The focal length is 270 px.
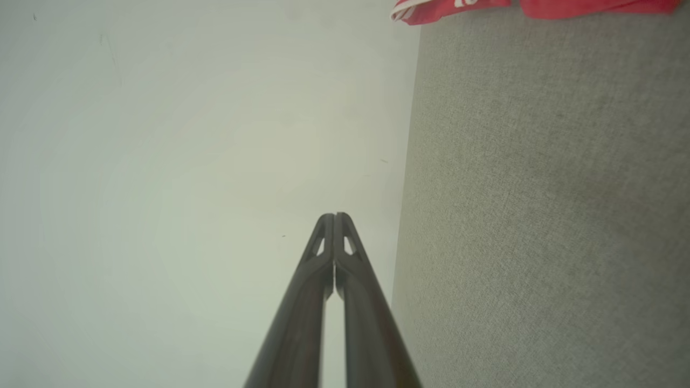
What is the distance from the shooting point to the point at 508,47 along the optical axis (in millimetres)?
189

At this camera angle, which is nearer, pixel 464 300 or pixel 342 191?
pixel 464 300

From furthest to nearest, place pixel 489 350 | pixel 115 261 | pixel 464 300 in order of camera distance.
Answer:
pixel 115 261 > pixel 464 300 > pixel 489 350

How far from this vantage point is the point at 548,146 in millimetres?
156

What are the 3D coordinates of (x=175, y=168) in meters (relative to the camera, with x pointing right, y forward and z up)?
(-0.335, 0.519, 0.090)

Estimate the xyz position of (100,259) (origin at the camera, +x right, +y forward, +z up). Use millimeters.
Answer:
(-553, 581, -104)

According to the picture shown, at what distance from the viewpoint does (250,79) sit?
0.481 m

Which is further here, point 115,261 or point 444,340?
point 115,261

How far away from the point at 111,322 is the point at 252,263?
411mm

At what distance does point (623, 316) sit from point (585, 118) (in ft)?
0.324

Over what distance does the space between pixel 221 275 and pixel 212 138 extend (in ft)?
1.023

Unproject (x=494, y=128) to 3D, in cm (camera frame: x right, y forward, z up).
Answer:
(11.8, 20.7, 6.7)

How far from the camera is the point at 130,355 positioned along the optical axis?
2.259 ft

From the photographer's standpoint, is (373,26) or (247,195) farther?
(247,195)

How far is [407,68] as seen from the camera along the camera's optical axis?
480 millimetres

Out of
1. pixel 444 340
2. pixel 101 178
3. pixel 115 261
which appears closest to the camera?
pixel 444 340

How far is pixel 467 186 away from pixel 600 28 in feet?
0.467

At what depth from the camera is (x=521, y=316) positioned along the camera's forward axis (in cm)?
18.1

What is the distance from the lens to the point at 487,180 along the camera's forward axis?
0.714ft

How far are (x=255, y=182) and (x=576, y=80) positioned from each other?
0.513 metres

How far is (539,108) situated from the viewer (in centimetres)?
16.2

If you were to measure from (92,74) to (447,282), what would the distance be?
0.655m

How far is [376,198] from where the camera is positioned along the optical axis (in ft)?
1.907
